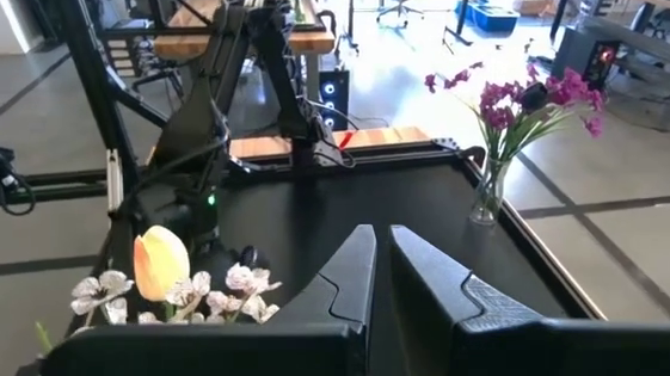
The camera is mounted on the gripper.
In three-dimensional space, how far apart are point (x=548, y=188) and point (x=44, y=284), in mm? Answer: 2568 millimeters
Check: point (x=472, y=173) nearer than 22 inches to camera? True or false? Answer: False
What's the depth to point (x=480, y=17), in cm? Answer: 458.7 centimeters
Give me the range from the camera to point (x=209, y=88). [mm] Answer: 473 millimeters
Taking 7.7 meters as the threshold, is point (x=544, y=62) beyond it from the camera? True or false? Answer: False
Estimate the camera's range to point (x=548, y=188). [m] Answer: 2.202 meters
